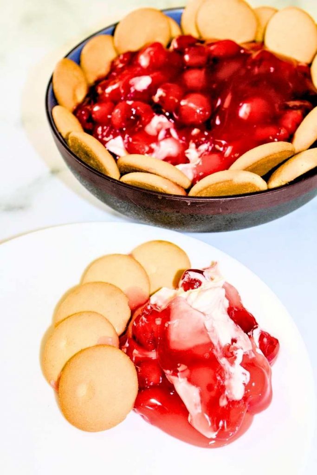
the round cookie at (97, 388) width (real) = 1.6 inches
